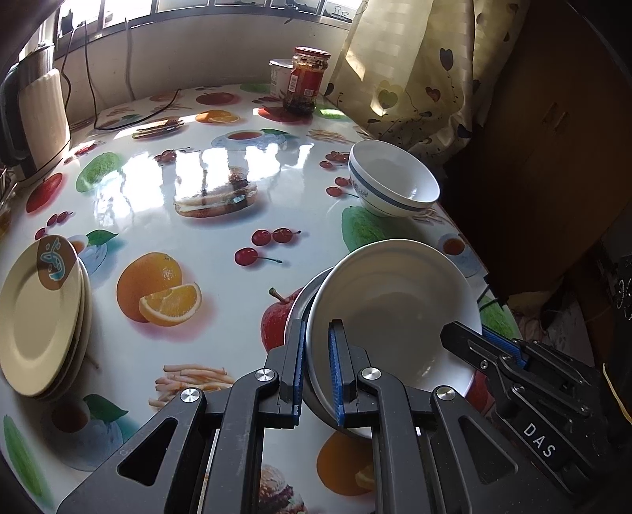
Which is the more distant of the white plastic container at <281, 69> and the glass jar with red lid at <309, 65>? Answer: the white plastic container
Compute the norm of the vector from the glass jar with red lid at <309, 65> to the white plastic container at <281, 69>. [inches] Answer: 3.6 inches
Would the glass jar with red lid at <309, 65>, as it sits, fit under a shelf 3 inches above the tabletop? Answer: nope
